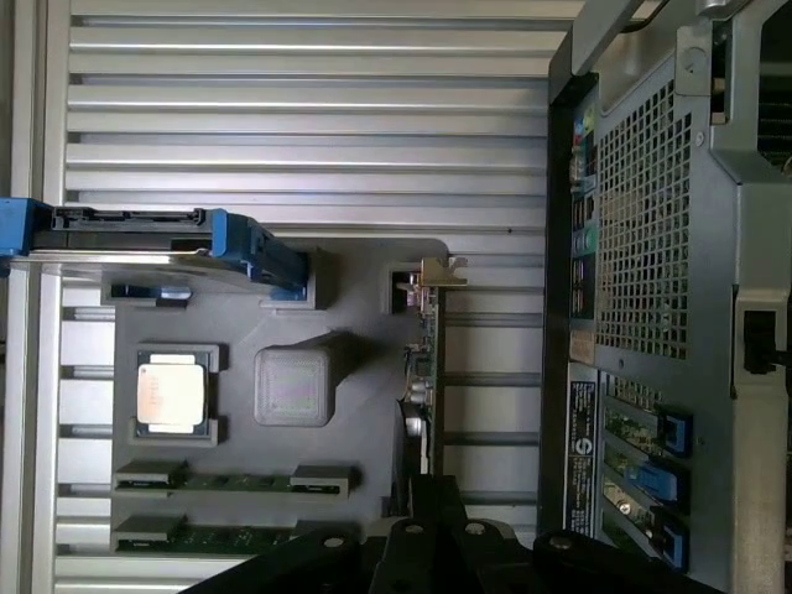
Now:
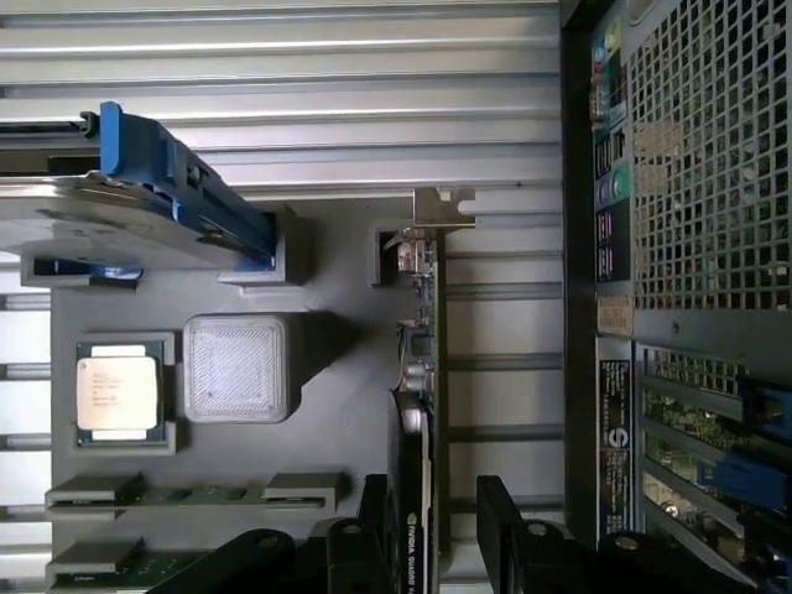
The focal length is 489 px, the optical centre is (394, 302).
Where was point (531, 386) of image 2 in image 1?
[515, 400]
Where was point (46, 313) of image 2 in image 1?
[111, 324]
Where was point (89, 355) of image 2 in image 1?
[148, 362]
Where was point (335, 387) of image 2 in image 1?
[351, 395]
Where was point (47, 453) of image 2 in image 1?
[108, 441]
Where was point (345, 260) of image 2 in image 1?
[362, 289]
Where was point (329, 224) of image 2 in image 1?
[349, 259]
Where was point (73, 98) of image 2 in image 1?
[135, 144]
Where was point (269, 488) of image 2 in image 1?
[293, 477]
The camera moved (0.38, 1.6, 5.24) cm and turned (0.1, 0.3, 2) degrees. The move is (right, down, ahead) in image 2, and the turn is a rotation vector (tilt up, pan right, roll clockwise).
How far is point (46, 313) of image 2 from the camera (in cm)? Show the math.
In image 1: (111, 324)
Lens distortion: small
Corrected for the turn = (111, 324) rotated by (-0.1, -0.3, -2) degrees = (109, 335)
Parallax in x = 109 - 46 = 63 px
Pixels from centre = 109 - 394 = -285 px
Depth = (focal length × move right - pixels from centre × move ahead) / parallax = (489 × 0.38 - (-285) × 5.24) / 63 = (185.82 - (-1493.4)) / 63 = 1679.22 / 63 = 26.7 cm
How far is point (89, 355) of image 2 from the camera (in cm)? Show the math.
In image 1: (148, 362)
Lens distortion: small
Corrected for the turn = (148, 362) rotated by (-0.1, -0.3, -2) degrees = (147, 372)
Parallax in x = 147 - 89 = 58 px
Pixels from centre = 147 - 394 = -247 px
Depth = (focal length × move right - pixels from centre × move ahead) / parallax = (489 × 0.38 - (-247) × 5.24) / 58 = (185.82 - (-1294.28)) / 58 = 1480.1 / 58 = 25.5 cm
